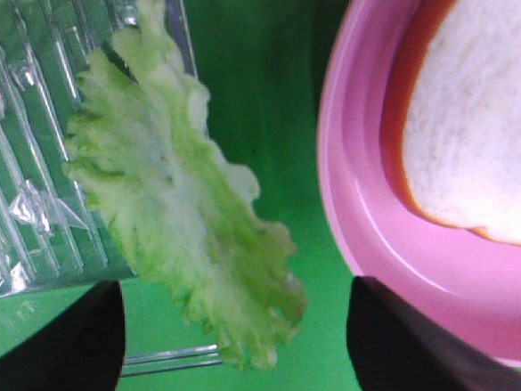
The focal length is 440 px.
- how far is the lettuce leaf at pixel (174, 202) away from the gripper tips
Roughly is fine. Tell me briefly.
- From the fingertips, the distance to the lettuce leaf at pixel (174, 202) comes to 0.05 meters.
- Which side would I find the plate at pixel (459, 276) on relative to my fingers, left or right? Tell me briefly.
- With respect to the fingers, the plate at pixel (459, 276) is located on the right.
- How far from the camera would you say the plate at pixel (459, 276) is? Roughly is fine. Tell me briefly.
- From the viewpoint of this photo, the plate at pixel (459, 276) is 0.19 meters away.
